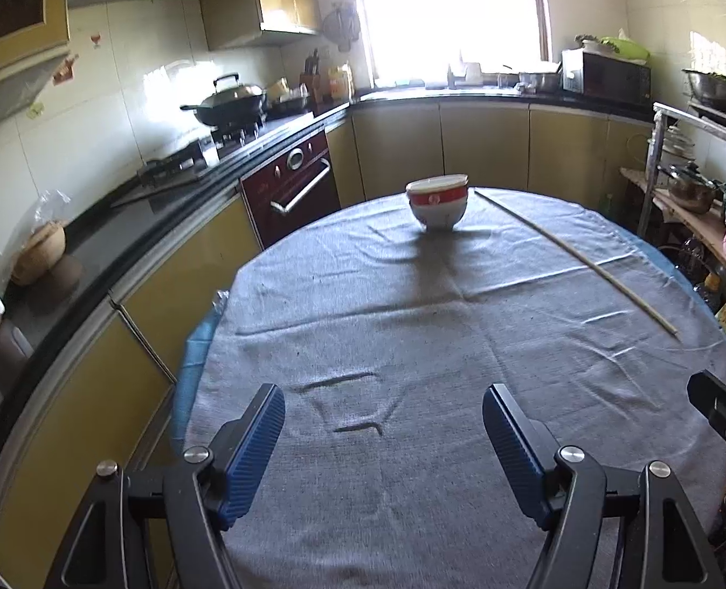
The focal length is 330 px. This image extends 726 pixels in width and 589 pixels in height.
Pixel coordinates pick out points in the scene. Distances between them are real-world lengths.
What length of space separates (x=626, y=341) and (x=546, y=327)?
124 mm

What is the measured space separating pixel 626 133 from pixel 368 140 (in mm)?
1326

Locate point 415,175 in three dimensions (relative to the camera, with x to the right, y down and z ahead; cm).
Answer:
(26.1, -60.4, 158.2)

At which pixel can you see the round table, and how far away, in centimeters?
(436, 363), 38.7 centimeters

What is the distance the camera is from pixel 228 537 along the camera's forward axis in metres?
0.25

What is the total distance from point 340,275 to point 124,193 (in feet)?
2.99

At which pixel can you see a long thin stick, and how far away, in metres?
[589, 263], 0.476 metres

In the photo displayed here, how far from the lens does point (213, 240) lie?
67.2cm

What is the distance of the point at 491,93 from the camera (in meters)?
1.27

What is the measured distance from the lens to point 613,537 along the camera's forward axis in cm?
17.3

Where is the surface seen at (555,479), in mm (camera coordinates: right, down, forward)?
(46, 45, 61)

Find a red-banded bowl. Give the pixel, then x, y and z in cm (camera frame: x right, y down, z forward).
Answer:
[437,202], at (13.1, -16.5, 56.1)

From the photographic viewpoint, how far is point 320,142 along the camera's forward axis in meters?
1.16

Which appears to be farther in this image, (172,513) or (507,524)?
(507,524)

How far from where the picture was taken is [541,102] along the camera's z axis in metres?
1.19

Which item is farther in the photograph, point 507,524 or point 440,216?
point 440,216

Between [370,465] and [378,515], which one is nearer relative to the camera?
[378,515]

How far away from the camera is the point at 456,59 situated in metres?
1.60

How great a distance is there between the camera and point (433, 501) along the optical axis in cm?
25.9

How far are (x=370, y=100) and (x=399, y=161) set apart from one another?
13.74 inches
